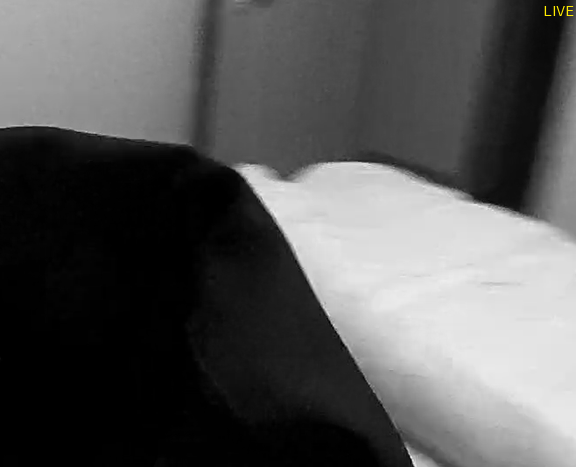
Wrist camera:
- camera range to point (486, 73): 2.94 m
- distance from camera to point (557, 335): 0.72 m
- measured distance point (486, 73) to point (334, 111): 1.07 m
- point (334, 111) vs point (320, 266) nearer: point (320, 266)
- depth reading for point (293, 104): 2.14 m
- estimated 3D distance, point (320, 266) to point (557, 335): 0.32 m
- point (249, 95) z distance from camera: 1.99 m
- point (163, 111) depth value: 1.94 m
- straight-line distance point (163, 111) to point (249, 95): 0.27 m
